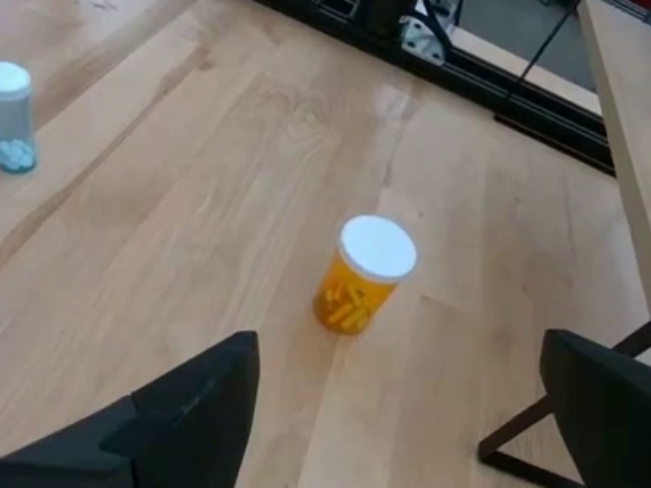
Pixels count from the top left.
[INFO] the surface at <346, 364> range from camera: 305 mm
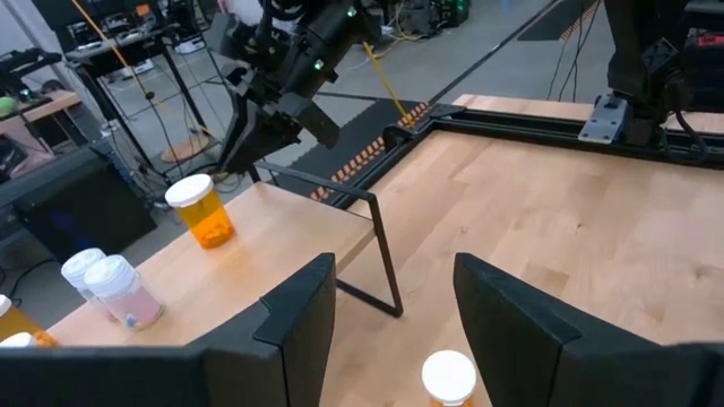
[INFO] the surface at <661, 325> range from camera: 367 mm
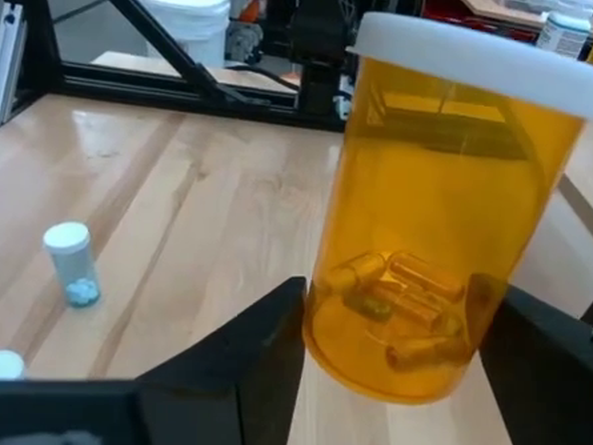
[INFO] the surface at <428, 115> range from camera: 60 mm
